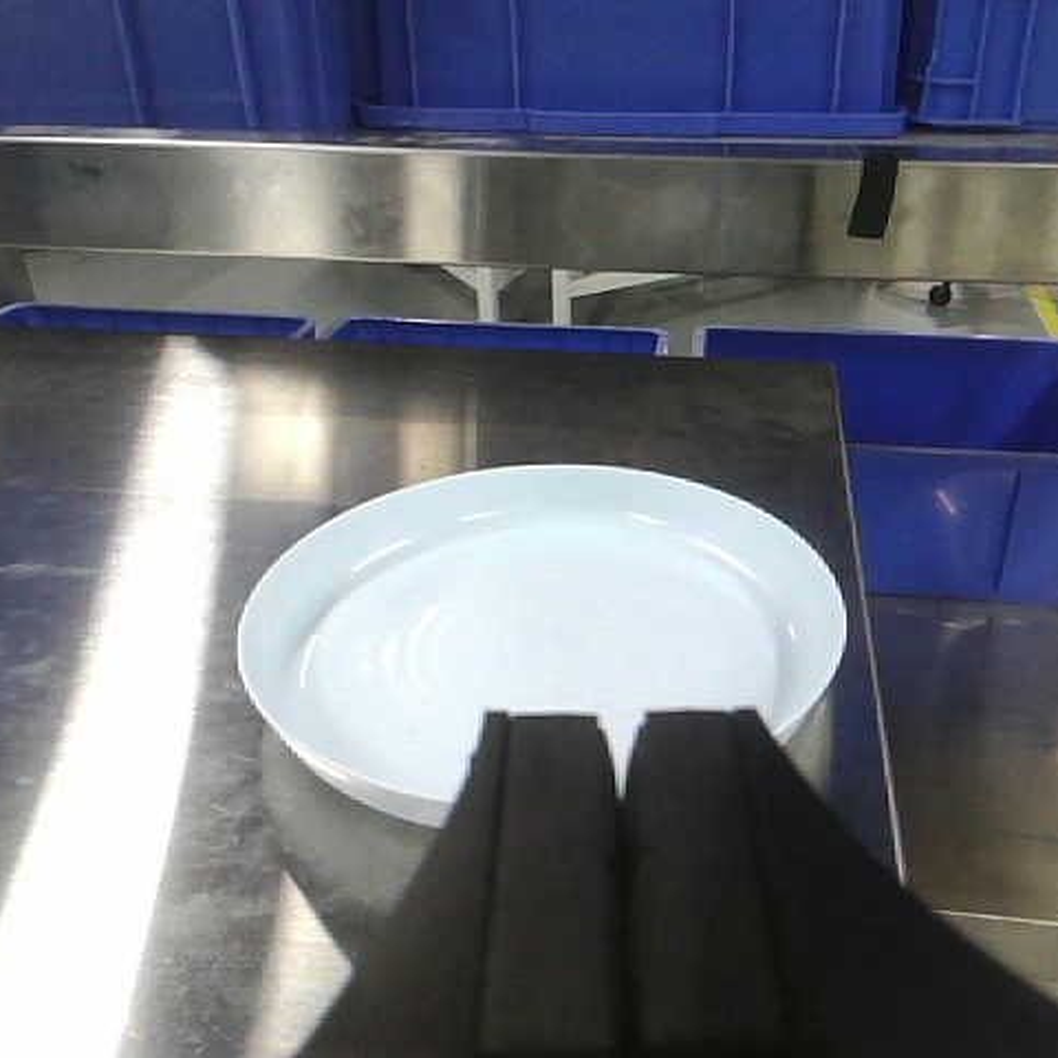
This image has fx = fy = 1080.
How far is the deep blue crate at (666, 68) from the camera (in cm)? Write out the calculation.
Actual size ≈ 33.3 cm
Edge pixels: (380, 68), (895, 68)
Size in the image = 895 - 380 = 515 px
Depth = focal length · actual size / size in the image = 1080 · 33.3 / 515 = 69.8 cm
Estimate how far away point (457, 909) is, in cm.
8.3
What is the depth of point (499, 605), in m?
0.364
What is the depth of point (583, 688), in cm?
32.5
